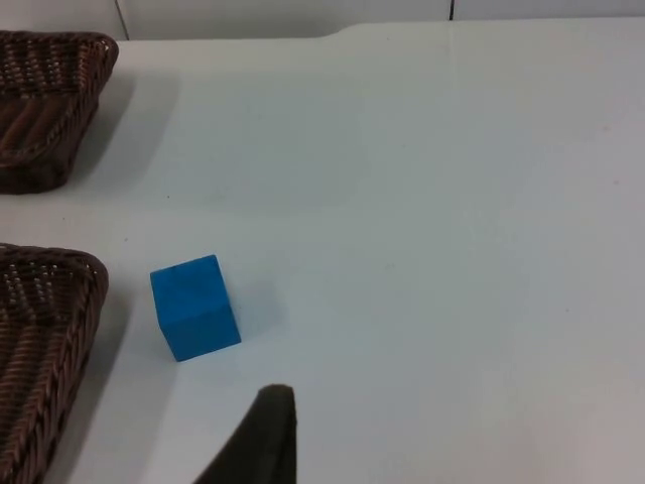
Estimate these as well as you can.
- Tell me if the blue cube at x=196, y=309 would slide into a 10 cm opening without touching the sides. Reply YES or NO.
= YES
